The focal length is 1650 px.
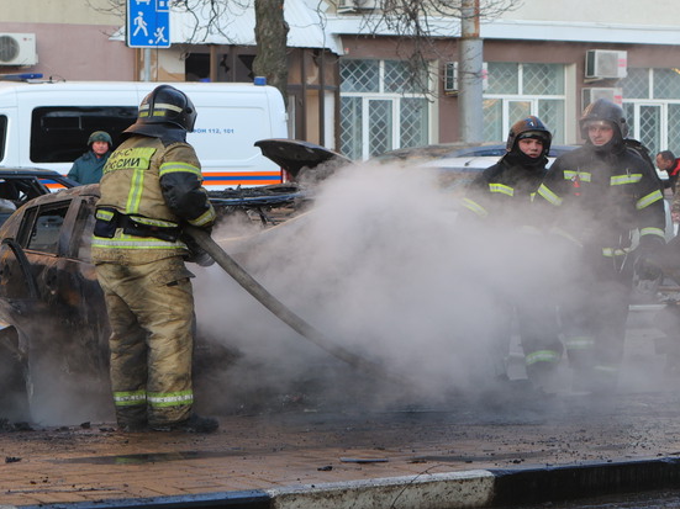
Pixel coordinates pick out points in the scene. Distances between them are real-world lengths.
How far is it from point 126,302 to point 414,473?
1.95 m

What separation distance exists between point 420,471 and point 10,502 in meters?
1.74

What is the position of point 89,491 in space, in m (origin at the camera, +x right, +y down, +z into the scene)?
(-0.96, 0.91, 6.32)

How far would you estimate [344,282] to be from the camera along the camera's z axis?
29.6 ft

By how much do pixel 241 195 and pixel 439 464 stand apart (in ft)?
9.78

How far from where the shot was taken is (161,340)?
25.9ft

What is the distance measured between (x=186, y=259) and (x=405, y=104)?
22385 millimetres

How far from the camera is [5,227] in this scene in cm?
1040

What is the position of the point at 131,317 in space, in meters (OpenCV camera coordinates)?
(-1.03, 0.31, 8.11)

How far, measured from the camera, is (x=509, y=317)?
31.4ft

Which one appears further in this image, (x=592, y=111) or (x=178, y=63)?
(x=178, y=63)

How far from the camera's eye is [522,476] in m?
6.84

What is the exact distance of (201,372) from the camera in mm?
9161

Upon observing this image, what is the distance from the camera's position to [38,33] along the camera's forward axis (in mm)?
26651

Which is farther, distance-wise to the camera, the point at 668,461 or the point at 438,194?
the point at 438,194

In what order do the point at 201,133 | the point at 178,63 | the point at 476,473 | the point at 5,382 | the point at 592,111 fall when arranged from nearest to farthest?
the point at 476,473 → the point at 5,382 → the point at 592,111 → the point at 201,133 → the point at 178,63

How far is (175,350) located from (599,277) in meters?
2.81

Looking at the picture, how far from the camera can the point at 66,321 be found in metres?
9.32

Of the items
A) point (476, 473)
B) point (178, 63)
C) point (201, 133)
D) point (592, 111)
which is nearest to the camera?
point (476, 473)

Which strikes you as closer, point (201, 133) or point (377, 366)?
point (377, 366)

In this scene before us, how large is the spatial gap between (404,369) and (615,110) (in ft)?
6.32

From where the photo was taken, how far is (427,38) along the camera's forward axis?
23776 millimetres

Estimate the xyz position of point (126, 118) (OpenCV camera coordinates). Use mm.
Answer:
(-2527, -1607, 19477)
